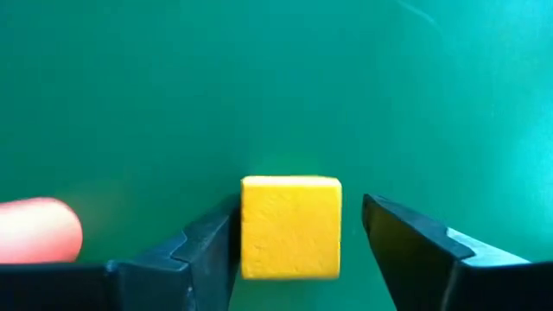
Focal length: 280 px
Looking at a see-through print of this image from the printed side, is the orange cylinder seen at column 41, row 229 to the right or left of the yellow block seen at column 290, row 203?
left
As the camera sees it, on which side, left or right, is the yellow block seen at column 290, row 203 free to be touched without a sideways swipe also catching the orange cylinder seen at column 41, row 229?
right
